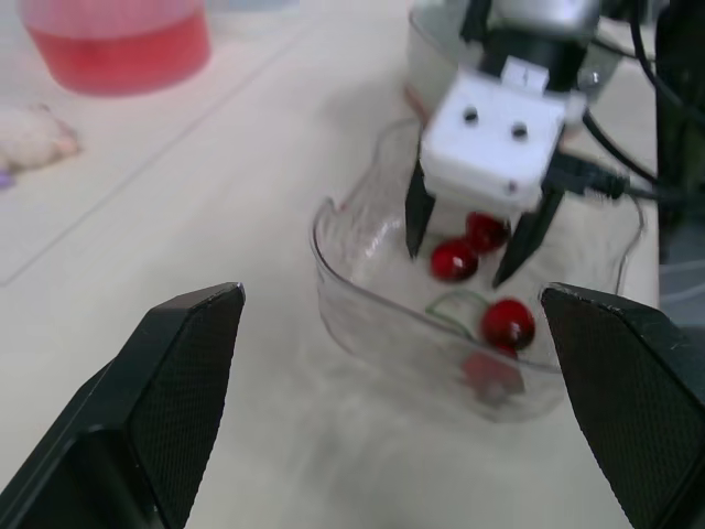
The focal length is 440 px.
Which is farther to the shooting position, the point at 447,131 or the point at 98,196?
the point at 98,196

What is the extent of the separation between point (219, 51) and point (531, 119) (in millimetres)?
425

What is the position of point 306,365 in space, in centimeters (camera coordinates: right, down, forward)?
(-2.7, 5.7, 24.2)

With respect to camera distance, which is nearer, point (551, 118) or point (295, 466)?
point (551, 118)

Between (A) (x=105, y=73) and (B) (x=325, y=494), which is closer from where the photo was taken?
(B) (x=325, y=494)

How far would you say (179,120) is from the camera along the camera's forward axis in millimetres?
393

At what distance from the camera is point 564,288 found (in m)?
0.093

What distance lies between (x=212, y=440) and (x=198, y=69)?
45.5 centimetres

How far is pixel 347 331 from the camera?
0.842ft

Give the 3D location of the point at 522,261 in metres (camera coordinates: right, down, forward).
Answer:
(0.093, -0.001, 0.241)

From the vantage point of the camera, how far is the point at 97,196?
324 mm

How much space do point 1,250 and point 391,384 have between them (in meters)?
0.270

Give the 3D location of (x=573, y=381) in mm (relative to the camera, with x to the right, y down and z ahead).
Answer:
(44, 24, 87)

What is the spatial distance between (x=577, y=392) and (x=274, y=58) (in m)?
0.475

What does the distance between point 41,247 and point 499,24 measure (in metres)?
0.308

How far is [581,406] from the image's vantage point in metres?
0.084

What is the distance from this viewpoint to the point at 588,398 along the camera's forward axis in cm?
8.1

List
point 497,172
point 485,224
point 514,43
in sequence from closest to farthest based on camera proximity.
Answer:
1. point 497,172
2. point 514,43
3. point 485,224

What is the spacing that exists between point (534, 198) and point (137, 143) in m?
0.338

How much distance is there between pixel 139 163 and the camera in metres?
0.350

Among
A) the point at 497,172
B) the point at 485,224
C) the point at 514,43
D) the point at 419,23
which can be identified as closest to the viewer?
the point at 497,172

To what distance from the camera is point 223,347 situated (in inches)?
3.32

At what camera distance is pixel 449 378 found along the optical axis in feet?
0.784
